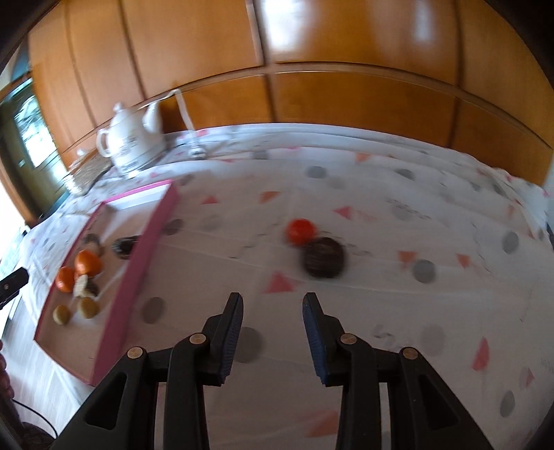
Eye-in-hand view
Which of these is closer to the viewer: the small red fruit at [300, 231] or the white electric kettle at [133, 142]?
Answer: the small red fruit
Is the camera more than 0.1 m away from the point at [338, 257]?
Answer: yes
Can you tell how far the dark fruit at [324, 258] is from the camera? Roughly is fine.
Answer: 0.18 m
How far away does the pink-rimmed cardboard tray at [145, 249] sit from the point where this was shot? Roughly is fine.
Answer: 0.22 m
